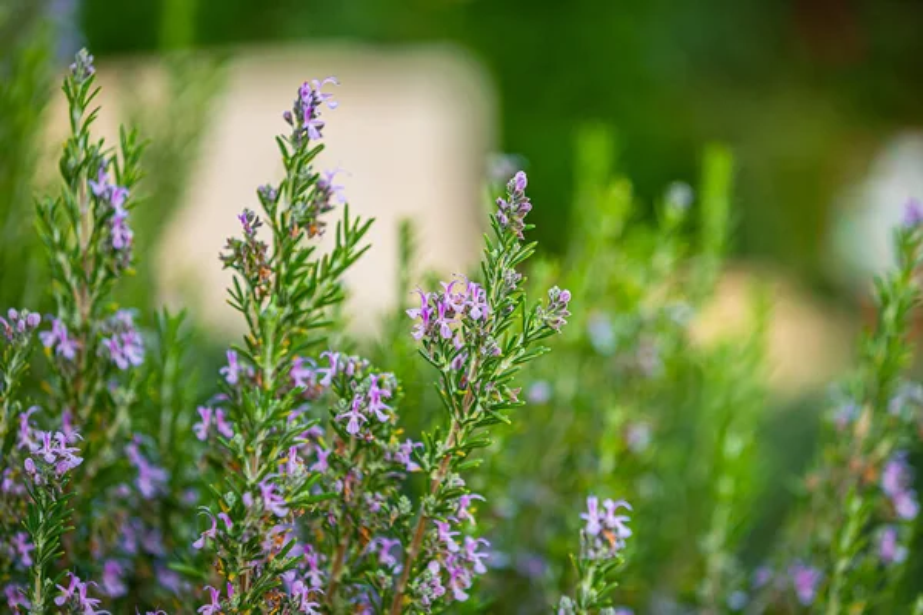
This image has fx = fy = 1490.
(1) What distance is the purple flower located at (514, 206) from the camera at?
A. 31.2 inches B. 21.3 inches
Solution: B. 21.3 inches
(2) If I'm looking through this camera, how far away is the cluster of purple flowers located at (119, 212)?
A. 23.1 inches B. 37.2 inches C. 59.9 inches
Solution: A. 23.1 inches
(3) How far off is the surface at (117, 251) from whoever took this picture?
A. 33.7 inches B. 23.7 inches
Solution: B. 23.7 inches
(4) What depth does the camera see the surface at (514, 285) at?
A. 21.4 inches B. 34.6 inches
Solution: A. 21.4 inches
(5) Would you say the surface at (8, 457) sits under 40 inches away from the camera?
A. No B. Yes
Solution: B. Yes
(6) Need depth of the surface at (353, 423) from the camera.
A. 5.5 inches B. 2.8 inches C. 21.7 inches D. 10.9 inches
Solution: C. 21.7 inches
